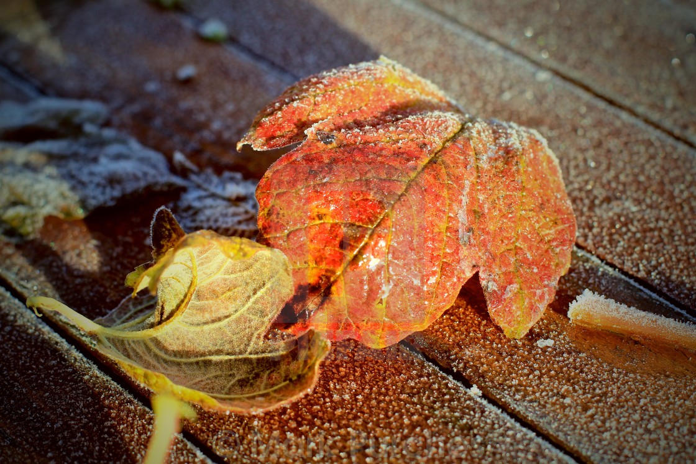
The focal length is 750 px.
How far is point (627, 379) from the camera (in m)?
0.17
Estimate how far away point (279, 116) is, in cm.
17.1
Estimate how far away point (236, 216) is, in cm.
20.6
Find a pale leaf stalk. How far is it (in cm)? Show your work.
Position in the image: (89, 323)
Endpoints: (27, 303), (160, 332)
Size in the image = √((160 - 27)² + (332 - 303)²) = 136 px
Physical size ≈ 2.9 cm
Depth = focal length × physical size / size in the image = 750 × 2.9 / 136 = 16.0 cm
